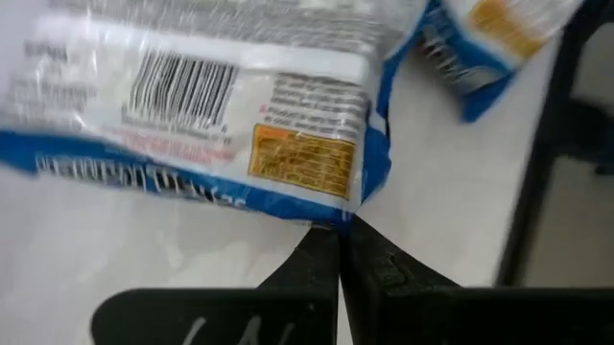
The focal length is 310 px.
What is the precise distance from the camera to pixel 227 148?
0.335 feet

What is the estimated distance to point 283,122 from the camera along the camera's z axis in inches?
3.79

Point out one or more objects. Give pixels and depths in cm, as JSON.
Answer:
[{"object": "barcode packet", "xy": [200, 114], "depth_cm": 10.3}]

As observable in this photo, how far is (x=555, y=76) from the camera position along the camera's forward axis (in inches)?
6.52

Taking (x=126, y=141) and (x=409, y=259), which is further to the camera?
(x=126, y=141)

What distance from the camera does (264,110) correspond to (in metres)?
0.098

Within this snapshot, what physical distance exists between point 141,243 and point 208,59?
0.092 metres

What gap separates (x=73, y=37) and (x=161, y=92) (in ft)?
0.136

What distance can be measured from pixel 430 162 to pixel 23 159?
0.610 ft

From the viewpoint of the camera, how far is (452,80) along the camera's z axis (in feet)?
0.482

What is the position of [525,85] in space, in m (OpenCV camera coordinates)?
(0.114, -0.048, 0.163)

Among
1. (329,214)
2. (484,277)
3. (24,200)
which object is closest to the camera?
(329,214)

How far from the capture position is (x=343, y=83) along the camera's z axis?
0.093 m

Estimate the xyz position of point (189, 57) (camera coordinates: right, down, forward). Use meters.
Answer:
(-0.041, -0.040, 0.104)

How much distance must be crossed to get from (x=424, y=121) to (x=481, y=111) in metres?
0.028

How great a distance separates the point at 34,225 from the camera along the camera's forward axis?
13.6 centimetres

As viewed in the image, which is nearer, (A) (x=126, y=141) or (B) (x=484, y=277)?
(A) (x=126, y=141)

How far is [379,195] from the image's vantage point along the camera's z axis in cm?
15.4
